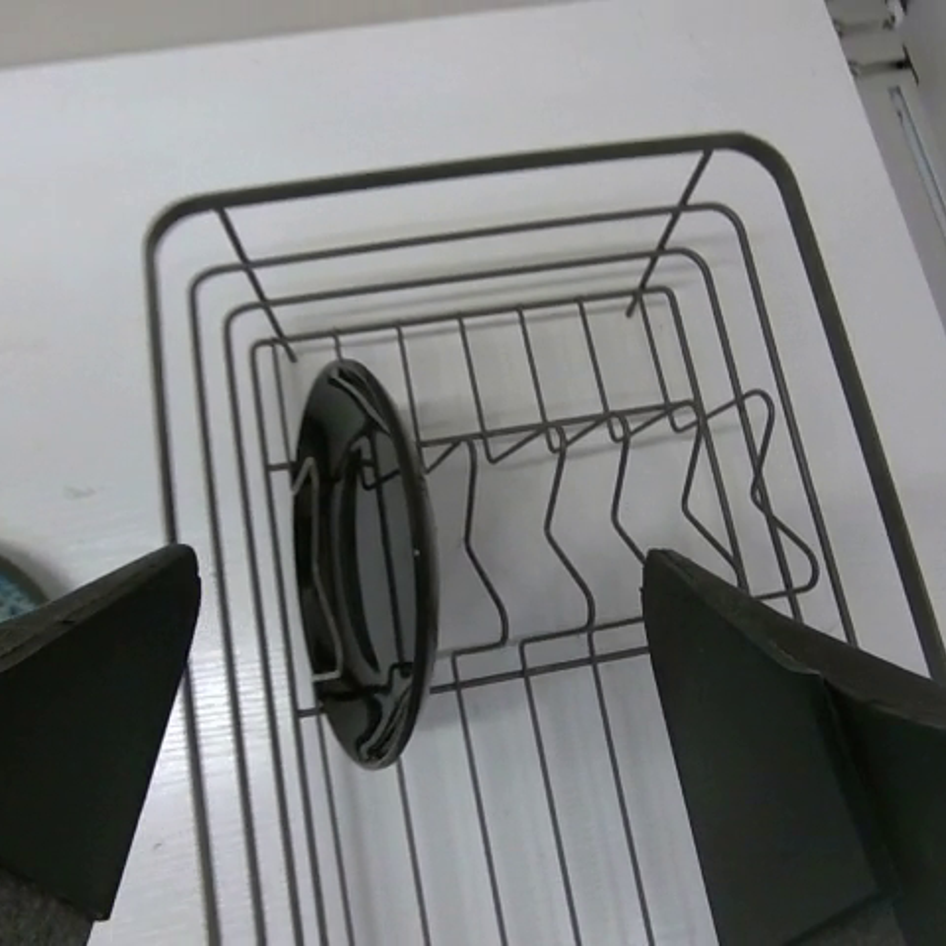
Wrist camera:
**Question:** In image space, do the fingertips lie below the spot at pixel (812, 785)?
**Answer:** No.

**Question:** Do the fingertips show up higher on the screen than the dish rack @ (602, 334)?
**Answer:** No.

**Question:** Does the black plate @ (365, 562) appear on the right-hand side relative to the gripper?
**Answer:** No

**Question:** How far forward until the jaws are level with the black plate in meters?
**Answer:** 0.066 m or so.

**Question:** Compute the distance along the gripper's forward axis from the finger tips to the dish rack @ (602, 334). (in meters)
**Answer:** Approximately 0.229 m.

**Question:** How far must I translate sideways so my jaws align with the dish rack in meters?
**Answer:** It's 0.084 m right.

